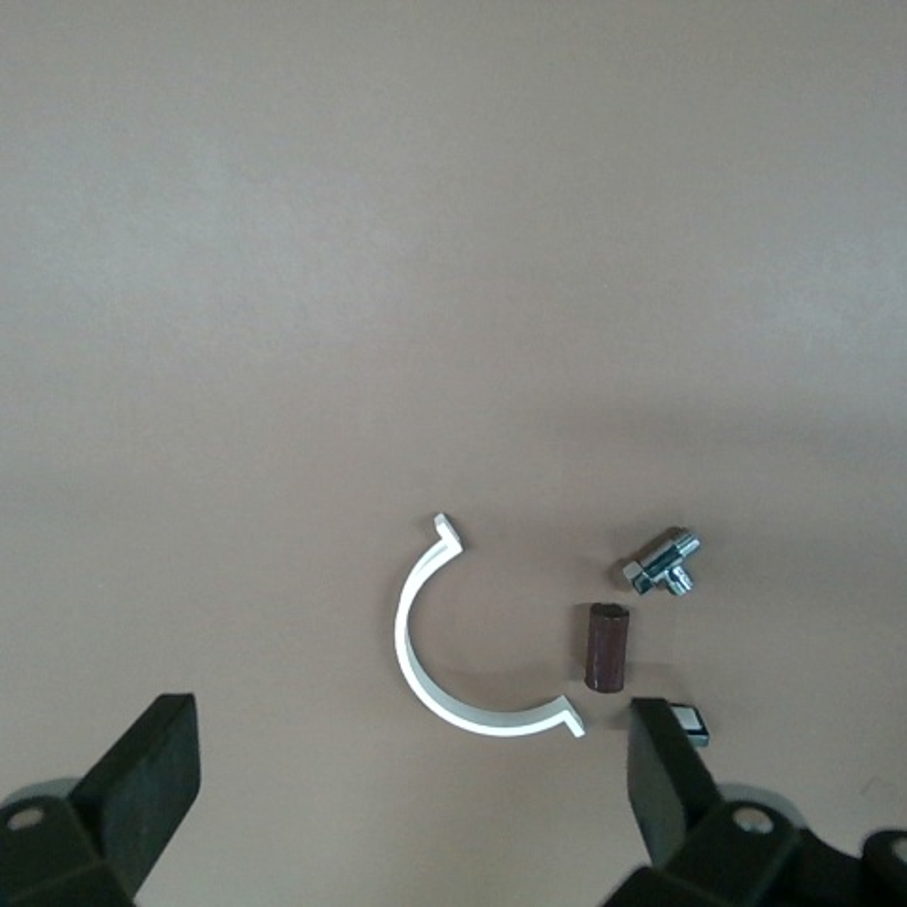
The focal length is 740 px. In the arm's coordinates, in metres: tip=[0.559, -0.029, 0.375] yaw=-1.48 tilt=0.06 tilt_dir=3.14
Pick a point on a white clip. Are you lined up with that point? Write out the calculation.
White clip: at (420, 677)
Spot straight below the gripper: (448, 472)
Error right in the picture: about -0.024 m
Error up in the picture: about -0.157 m
Picture right, in the arm's axes = (cos(yaw), sin(yaw)) = (cos(-1.48), sin(-1.48)) = (0.091, -0.996)
Picture up, in the arm's axes = (-sin(yaw), cos(yaw)) = (0.996, 0.091)
Move = error right * picture right + error up * picture up = -0.024 * (0.091, -0.996) + (-0.157) * (0.996, 0.091) = (-0.159, 0.010) m
Target = tip + move = (0.559, -0.029) + (-0.159, 0.010) = (0.400, -0.019) m
Length of the move = sqrt((-0.159)^2 + 0.010^2) = 0.159 m
Lined up (within 0.02 m)? 0.159 >= 0.02, so no
